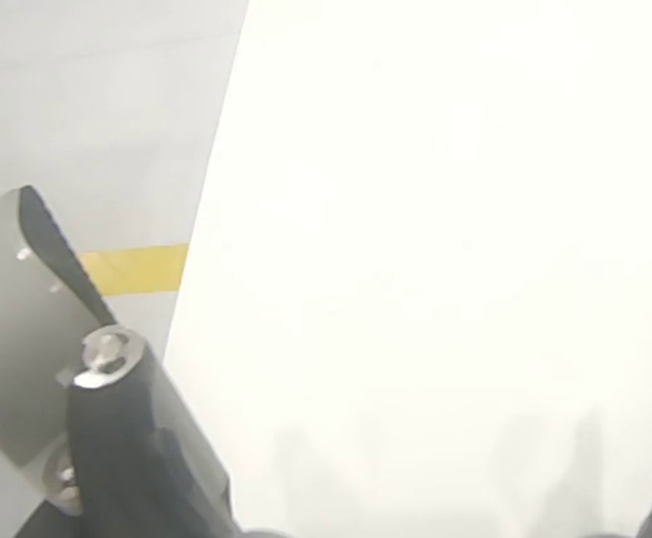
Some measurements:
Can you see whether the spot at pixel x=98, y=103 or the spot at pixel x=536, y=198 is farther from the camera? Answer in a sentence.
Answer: The spot at pixel x=98, y=103 is further away.
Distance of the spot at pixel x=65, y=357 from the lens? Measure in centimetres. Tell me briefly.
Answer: About 9.1 cm from the camera.
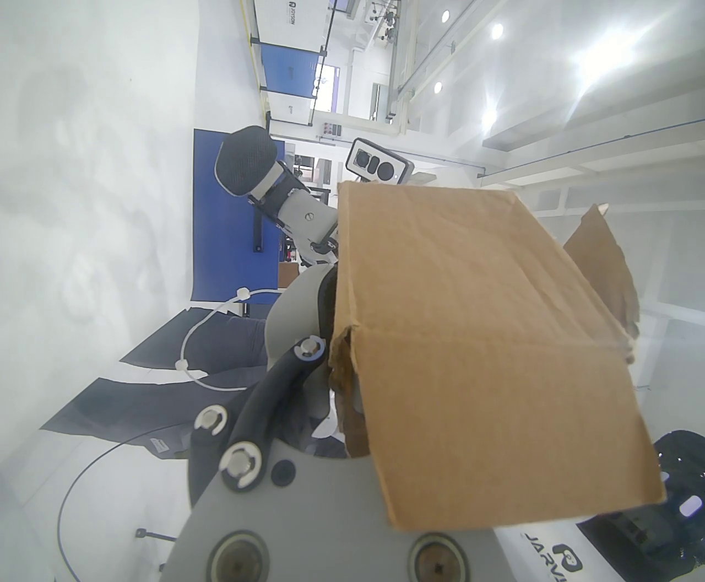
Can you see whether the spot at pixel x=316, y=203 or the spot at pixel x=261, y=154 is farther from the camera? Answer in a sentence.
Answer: The spot at pixel x=316, y=203 is further away.
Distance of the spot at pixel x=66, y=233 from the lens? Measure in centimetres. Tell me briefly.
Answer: About 22.5 cm from the camera.
